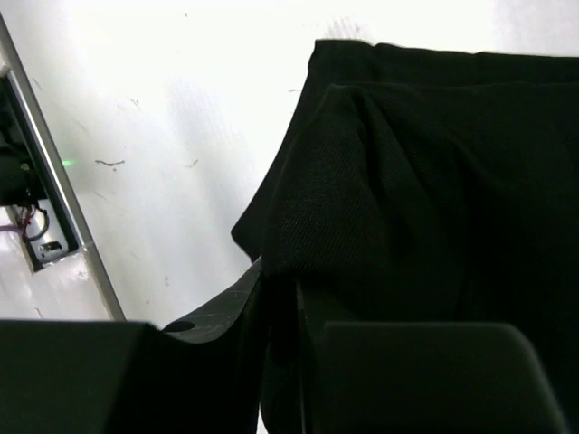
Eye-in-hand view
In terms of distance to the camera, which is greater: the surface at (462, 58) or the surface at (91, 148)?
Answer:
Of the surface at (462, 58) and the surface at (91, 148), the one farther from the camera is the surface at (91, 148).
depth of the surface at (393, 47)
Measure in centimeters.
Answer:
The surface at (393, 47) lies at roughly 19.9 cm from the camera.
Now find how far the surface at (91, 148) is from the surface at (227, 152). Measure in centimeters.
Answer:
Measured in 3D, the distance from the surface at (227, 152) to the surface at (91, 148) is 16.3 cm.
The surface at (31, 197) is how far from the camera, in centimeters?
Answer:
From the viewpoint of this photo, the surface at (31, 197) is 38.0 cm away.
Identify whichever of the surface at (80, 419) and the surface at (227, 152) lies farther from the camera.
Answer:
Of the surface at (80, 419) and the surface at (227, 152), the one farther from the camera is the surface at (227, 152).
Guess how far the surface at (531, 287) is from the lens. Measure in centimeters.
Answer:
By my estimate, the surface at (531, 287) is 17.8 cm from the camera.
